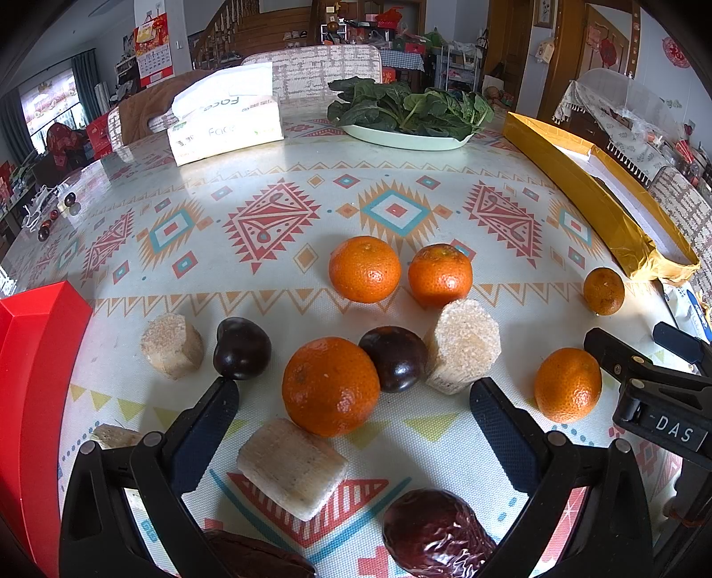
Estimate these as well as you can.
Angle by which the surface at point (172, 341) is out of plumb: 85°
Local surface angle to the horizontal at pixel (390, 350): 8°
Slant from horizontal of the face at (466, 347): 14°
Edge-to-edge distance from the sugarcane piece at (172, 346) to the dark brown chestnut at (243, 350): 18mm
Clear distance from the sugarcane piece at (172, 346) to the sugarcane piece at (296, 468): 52mm
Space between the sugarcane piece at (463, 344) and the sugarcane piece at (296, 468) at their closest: 47mm
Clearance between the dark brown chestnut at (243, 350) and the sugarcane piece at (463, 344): 64mm
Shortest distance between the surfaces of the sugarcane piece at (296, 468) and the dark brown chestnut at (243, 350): 25mm
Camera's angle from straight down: 38°
